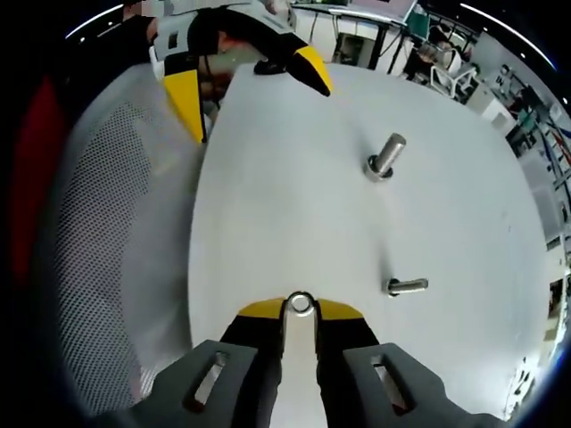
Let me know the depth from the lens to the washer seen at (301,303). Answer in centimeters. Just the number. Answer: 12.8
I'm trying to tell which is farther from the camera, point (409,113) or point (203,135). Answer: point (409,113)
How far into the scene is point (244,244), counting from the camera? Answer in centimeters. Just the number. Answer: 18.0
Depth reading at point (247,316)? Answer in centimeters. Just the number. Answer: 7.9
